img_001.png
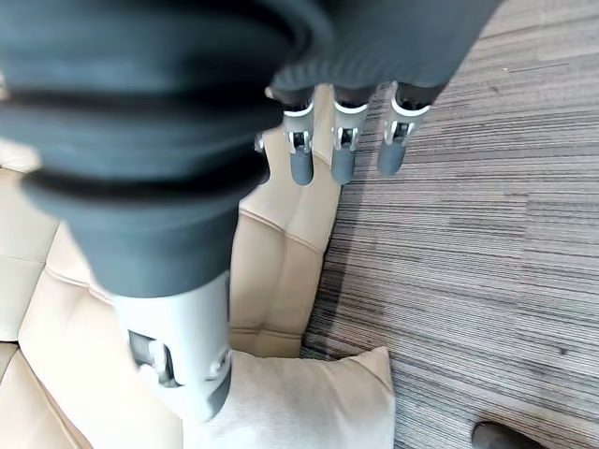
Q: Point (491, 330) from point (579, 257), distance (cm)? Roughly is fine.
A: 19
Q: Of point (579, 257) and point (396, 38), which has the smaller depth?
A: point (396, 38)
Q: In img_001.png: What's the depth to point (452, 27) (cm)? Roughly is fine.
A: 7
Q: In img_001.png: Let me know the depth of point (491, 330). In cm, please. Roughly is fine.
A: 53
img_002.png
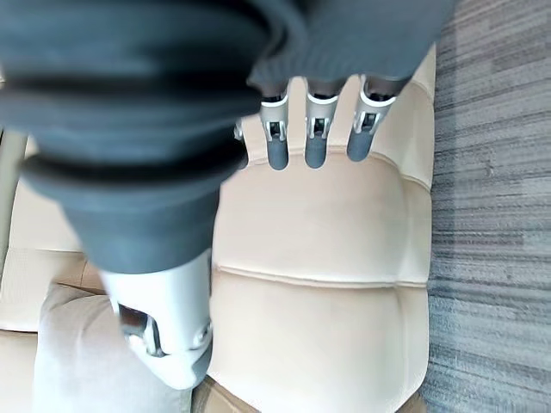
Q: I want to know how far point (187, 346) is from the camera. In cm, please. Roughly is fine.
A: 7
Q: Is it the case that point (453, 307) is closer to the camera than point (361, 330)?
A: no
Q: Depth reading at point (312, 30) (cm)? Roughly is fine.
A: 6
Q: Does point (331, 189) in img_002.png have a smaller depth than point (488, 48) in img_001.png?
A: yes
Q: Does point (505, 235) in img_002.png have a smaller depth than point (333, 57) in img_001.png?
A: no
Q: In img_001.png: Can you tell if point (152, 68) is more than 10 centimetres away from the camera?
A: no
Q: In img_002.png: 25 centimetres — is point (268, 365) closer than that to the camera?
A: no
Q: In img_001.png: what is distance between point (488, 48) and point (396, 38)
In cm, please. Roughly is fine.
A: 83
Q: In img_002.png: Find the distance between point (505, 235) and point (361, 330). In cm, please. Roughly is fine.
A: 40
